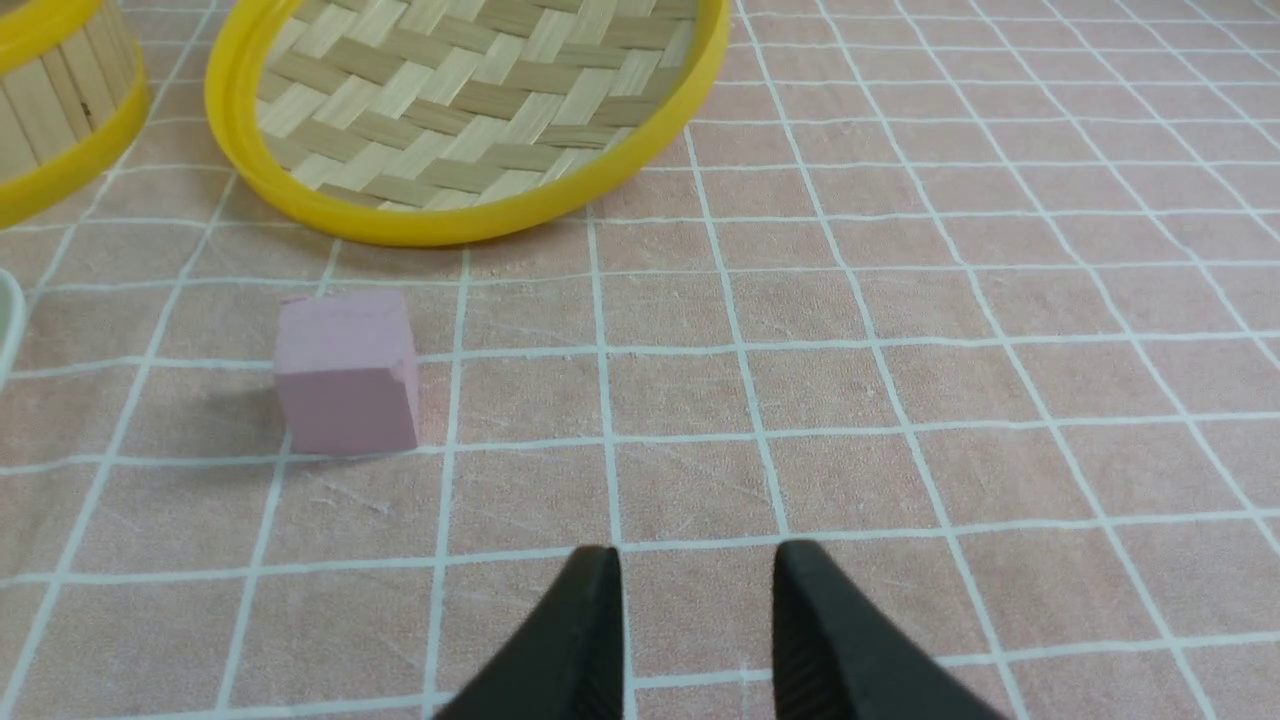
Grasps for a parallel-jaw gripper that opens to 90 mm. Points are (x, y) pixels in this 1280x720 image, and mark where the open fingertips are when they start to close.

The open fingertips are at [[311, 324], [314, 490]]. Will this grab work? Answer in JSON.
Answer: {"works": true}

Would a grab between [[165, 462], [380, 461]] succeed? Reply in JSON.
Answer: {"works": false, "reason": "slips"}

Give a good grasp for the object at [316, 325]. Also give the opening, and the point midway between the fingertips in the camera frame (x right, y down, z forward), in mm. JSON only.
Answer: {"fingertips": [[258, 402], [455, 385]], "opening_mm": 57, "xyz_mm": [-91, 5, 275]}

